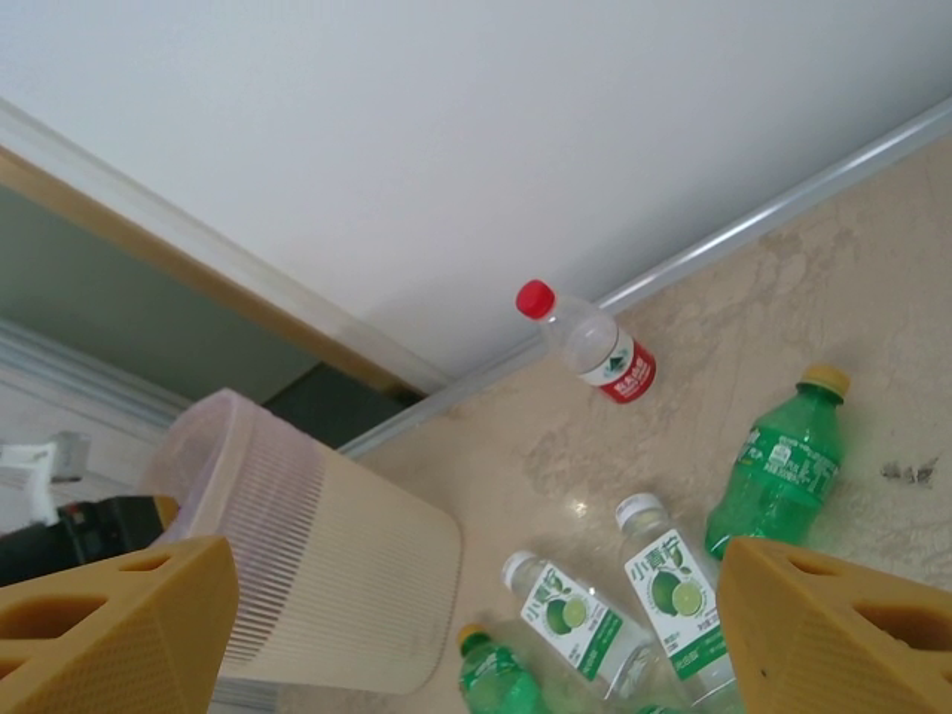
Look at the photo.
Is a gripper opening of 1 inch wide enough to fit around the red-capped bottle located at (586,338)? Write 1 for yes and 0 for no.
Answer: 0
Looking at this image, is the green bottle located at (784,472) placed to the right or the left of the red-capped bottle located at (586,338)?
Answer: Right.
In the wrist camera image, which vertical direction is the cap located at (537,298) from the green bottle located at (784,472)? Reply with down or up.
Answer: Up.
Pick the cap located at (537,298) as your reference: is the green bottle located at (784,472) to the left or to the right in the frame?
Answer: Right.
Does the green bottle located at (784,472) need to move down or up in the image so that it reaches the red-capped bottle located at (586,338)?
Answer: Up.
